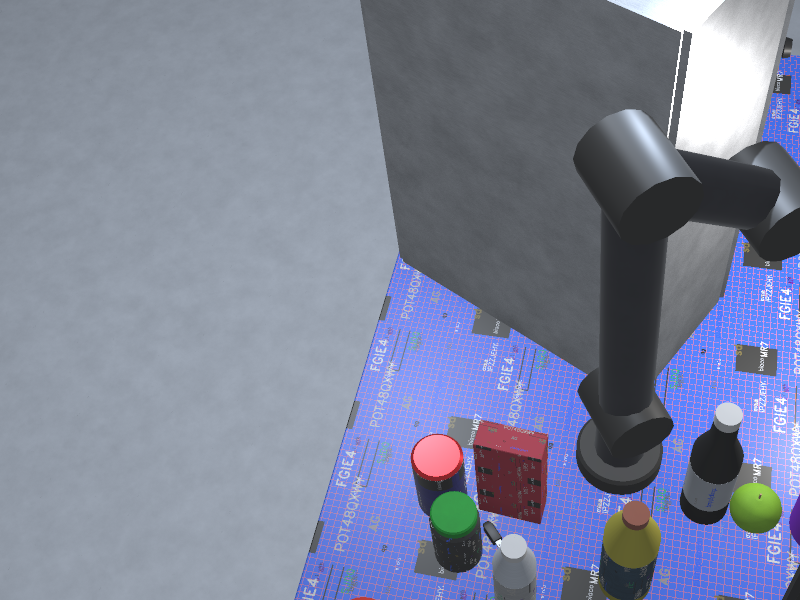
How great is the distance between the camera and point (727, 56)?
109.8 cm

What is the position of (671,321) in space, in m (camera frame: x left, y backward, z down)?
(-0.359, -1.447, 0.028)

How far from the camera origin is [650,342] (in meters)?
1.194

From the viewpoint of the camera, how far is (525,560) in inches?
49.44

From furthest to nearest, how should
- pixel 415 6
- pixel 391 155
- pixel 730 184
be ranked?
1. pixel 391 155
2. pixel 415 6
3. pixel 730 184

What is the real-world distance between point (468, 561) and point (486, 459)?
0.144 meters

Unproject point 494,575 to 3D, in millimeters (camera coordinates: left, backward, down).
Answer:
(-111, -1288, 325)

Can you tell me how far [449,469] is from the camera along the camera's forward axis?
1.349 m

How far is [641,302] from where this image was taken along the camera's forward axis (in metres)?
1.121

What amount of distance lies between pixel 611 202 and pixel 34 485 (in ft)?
5.841

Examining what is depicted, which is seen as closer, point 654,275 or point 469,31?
point 654,275

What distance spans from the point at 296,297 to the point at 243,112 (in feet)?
2.197

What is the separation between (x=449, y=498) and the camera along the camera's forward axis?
1.329 metres

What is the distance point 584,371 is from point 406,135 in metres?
0.421

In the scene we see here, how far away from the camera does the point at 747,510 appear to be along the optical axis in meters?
1.354

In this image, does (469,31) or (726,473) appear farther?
(726,473)

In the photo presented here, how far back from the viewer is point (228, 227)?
108.85 inches
